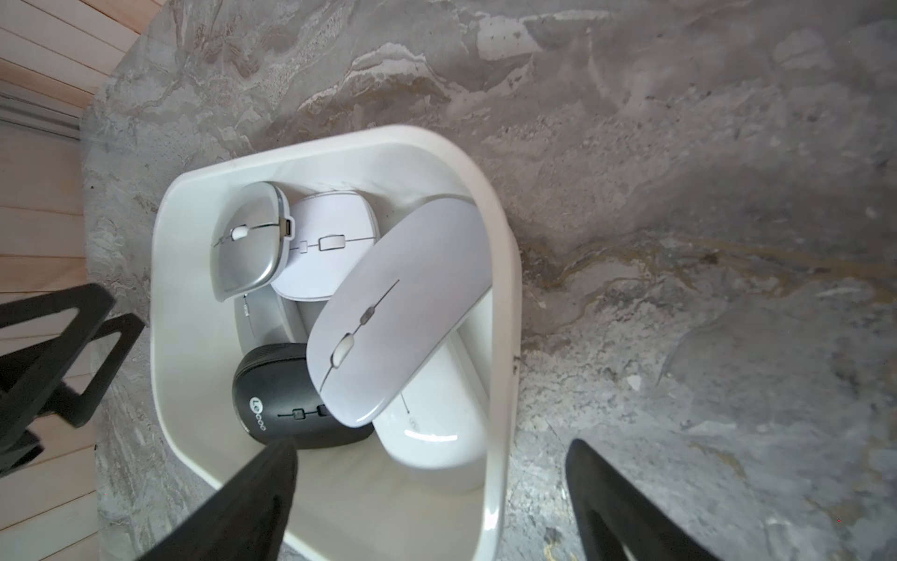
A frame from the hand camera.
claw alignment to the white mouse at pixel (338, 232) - Left 5.3 centimetres, then up 3.1 centimetres.
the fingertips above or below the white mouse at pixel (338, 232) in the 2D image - Below.
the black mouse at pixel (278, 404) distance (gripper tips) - 11.8 centimetres.
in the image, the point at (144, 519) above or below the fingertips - Below.
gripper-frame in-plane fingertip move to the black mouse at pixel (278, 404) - Left 8.6 centimetres, then down 5.0 centimetres.
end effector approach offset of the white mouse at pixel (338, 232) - 10.2 centimetres.
